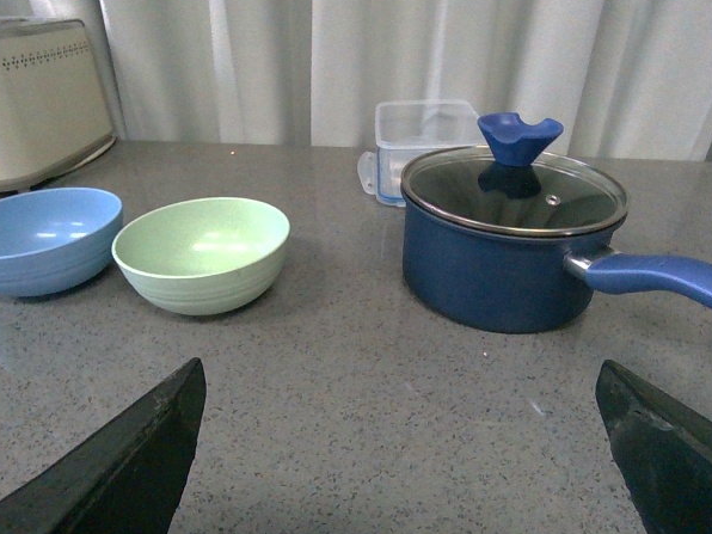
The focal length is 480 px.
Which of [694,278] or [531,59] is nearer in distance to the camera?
[694,278]

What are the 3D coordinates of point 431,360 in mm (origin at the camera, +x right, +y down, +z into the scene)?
(52, 64, 327)

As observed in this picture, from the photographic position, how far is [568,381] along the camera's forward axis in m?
0.308

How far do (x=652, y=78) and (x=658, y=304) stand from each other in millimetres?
435

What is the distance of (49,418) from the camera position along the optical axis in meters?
0.282

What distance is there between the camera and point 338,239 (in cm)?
47.9

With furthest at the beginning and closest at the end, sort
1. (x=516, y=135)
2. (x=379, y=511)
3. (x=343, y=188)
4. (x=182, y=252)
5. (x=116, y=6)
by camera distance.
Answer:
(x=116, y=6), (x=343, y=188), (x=182, y=252), (x=516, y=135), (x=379, y=511)

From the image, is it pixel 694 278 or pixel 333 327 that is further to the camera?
pixel 333 327

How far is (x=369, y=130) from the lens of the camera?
2.424 feet

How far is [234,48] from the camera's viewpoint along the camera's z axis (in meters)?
0.673

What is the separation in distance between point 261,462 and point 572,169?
1.053 ft

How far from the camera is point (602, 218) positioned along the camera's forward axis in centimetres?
31.7

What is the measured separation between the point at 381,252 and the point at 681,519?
38.3 centimetres

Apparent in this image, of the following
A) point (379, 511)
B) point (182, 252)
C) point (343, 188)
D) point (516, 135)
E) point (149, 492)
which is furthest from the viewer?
point (343, 188)

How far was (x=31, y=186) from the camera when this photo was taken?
1.948 ft

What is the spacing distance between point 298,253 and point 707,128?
2.096 ft

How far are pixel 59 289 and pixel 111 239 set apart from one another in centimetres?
5.6

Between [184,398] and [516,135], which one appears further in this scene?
[516,135]

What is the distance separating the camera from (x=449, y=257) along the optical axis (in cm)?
33.4

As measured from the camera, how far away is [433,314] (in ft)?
1.218

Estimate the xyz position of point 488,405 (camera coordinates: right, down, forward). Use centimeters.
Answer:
(8.1, 8.5, 29.1)

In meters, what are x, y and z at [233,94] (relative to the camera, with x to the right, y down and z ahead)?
(-0.186, -0.261, 0.718)

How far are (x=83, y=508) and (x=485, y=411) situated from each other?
0.849ft
